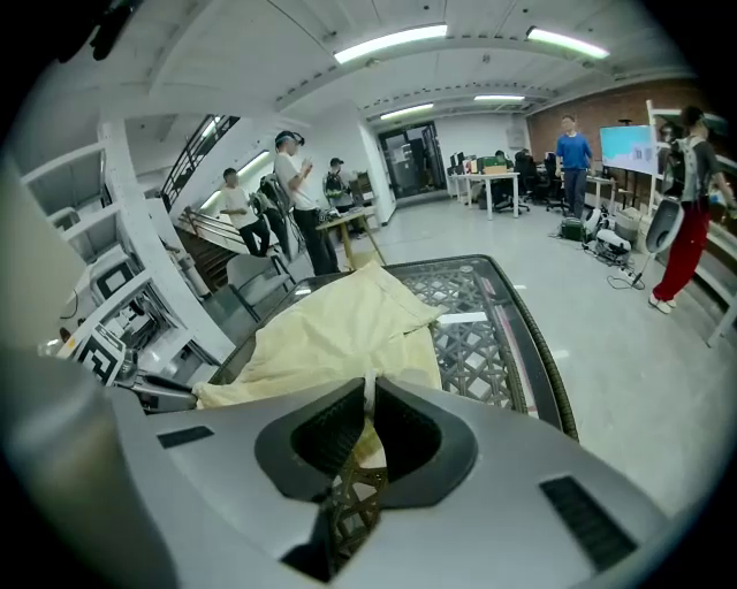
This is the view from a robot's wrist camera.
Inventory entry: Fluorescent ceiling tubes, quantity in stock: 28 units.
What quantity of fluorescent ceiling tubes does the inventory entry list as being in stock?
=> The inventory entry lists 28 units in stock.
As seen in the photo, which lies farther from the camera: the surface at (399, 201) or the pants located at (334, 328)? Use a full sentence.
=> Between the surface at (399, 201) and the pants located at (334, 328), the more distant from the lens is the surface at (399, 201).
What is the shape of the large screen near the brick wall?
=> Rectangular.
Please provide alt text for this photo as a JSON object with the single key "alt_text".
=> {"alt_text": "A wide-angle view of a workspace with a pale yellow cloth on a table in the foreground and several people standing in the background."}
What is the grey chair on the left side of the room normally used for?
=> It is normally used for sitting.
